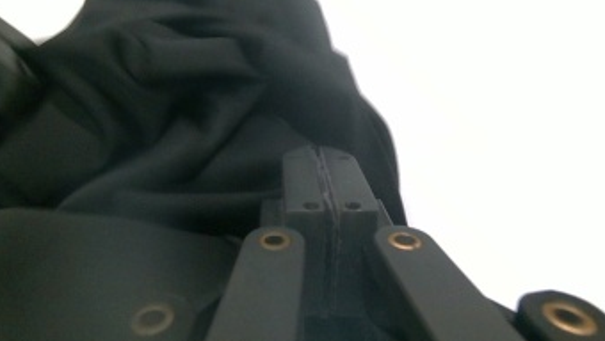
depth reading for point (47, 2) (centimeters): 27.2
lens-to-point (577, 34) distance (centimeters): 26.9
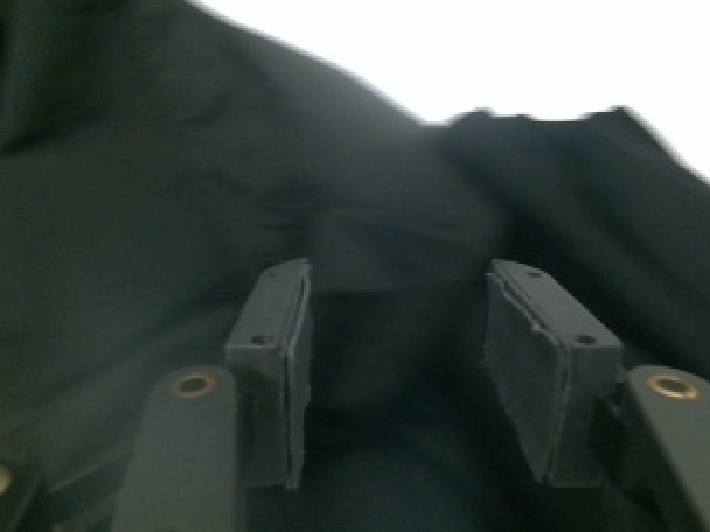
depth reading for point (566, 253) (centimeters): 18.5
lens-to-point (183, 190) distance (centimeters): 20.2
